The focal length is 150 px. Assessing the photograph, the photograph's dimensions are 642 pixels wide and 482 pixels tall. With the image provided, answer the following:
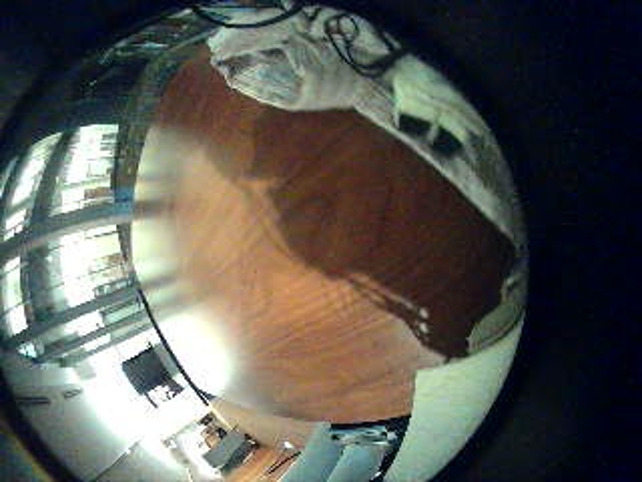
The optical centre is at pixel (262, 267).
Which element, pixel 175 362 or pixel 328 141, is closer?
pixel 328 141

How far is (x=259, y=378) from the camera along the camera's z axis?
16.2cm

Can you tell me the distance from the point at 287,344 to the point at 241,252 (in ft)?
0.290

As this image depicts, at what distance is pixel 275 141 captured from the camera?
0.080 metres

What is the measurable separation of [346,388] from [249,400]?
19.3 cm

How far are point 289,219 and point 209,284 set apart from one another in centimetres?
11.9

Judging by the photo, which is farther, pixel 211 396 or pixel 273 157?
pixel 211 396

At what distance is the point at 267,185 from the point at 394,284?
9.7cm

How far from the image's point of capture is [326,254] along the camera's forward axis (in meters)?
0.084

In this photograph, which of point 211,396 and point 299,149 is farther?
point 211,396

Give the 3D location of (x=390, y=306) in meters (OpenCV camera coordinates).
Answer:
(0.073, 0.022, 0.067)

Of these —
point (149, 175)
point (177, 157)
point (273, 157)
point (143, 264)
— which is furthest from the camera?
point (143, 264)

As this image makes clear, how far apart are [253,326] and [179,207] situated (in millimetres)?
168

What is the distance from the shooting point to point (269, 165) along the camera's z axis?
0.290 feet

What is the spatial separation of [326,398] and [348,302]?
0.111 metres

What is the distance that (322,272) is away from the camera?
0.088 metres

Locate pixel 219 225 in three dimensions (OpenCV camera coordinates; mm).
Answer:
(-38, -38, 132)

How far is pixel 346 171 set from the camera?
0.211 feet

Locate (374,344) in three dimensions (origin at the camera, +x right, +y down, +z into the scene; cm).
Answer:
(7.3, 5.0, 7.6)

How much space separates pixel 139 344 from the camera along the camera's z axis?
3036mm

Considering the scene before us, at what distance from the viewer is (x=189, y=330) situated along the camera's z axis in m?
0.260

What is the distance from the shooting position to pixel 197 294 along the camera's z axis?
19.3 centimetres

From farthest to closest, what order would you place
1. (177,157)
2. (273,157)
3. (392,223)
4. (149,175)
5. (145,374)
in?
1. (145,374)
2. (149,175)
3. (177,157)
4. (273,157)
5. (392,223)
